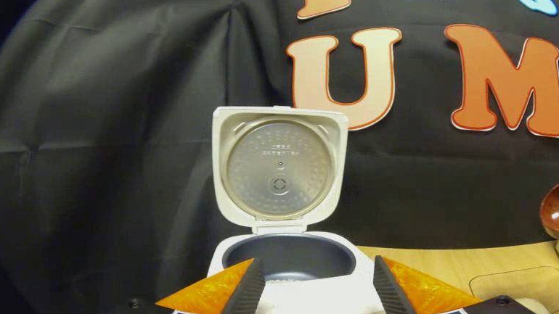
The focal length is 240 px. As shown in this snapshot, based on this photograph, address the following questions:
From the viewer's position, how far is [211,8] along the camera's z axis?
30.40 inches

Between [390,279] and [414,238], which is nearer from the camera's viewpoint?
[390,279]

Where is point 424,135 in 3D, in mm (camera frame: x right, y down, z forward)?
(325, -57, 450)

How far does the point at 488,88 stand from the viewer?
339 millimetres

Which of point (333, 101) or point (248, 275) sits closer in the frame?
point (248, 275)

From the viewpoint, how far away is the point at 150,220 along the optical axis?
0.567 metres

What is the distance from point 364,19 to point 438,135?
1.339 feet

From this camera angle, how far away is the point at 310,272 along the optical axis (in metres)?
0.389

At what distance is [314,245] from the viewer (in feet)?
1.256

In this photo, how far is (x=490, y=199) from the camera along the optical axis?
365 millimetres

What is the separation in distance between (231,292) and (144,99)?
25.87 inches

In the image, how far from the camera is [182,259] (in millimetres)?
597

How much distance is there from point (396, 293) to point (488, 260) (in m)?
0.601

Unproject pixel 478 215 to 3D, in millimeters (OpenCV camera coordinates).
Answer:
(466, 158, 385)

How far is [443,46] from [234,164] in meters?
0.552

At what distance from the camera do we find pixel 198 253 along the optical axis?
63.6 centimetres

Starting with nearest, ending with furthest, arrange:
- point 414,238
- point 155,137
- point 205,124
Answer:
1. point 414,238
2. point 155,137
3. point 205,124

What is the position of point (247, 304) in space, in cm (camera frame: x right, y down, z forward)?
(-2.1, 8.9, 10.1)

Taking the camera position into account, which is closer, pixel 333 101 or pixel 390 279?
pixel 390 279

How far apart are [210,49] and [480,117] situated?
900 millimetres

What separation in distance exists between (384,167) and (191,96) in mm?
634

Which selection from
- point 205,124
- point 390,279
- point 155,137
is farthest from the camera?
point 205,124

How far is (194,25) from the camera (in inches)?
27.82
